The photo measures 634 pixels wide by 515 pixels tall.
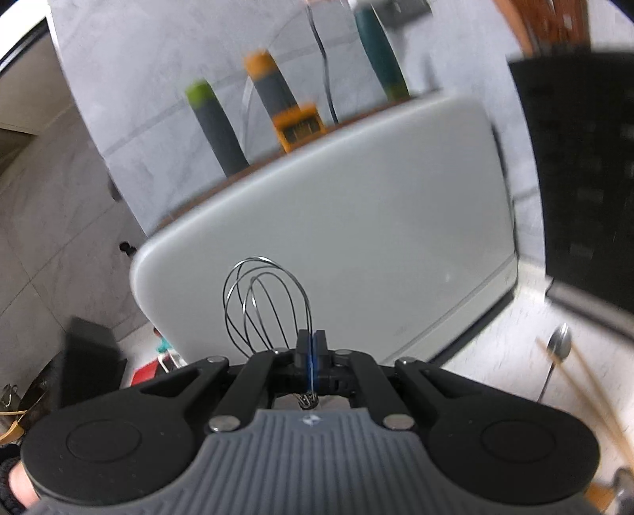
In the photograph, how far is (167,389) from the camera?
71 mm

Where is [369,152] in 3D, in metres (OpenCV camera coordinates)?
(0.042, -0.087, 0.201)

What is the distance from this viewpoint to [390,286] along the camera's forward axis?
0.24 metres

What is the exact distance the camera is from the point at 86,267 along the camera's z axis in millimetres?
659

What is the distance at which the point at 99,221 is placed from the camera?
0.64m

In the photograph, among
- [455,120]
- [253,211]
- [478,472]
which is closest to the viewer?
[478,472]

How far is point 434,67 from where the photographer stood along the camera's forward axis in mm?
248

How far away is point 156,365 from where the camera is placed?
1.929ft

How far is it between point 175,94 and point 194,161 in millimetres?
82

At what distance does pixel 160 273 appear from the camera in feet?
0.59

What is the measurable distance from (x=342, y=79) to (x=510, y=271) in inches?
12.07

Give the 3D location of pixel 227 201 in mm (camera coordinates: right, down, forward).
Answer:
(-54, -45, 183)

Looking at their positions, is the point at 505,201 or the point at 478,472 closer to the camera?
the point at 478,472

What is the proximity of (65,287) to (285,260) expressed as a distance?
0.84m

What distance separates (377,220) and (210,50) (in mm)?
263

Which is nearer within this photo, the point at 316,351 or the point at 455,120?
the point at 316,351

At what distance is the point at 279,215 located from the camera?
195 mm

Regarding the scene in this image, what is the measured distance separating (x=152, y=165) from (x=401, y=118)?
25.0cm

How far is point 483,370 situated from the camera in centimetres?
25.4

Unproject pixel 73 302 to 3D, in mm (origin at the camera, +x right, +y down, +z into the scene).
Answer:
(-713, 92, 672)

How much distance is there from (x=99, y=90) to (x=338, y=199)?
29.6 centimetres

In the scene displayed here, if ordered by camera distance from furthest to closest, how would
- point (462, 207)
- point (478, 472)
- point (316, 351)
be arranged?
point (462, 207)
point (316, 351)
point (478, 472)

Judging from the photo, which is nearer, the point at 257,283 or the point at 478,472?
the point at 478,472
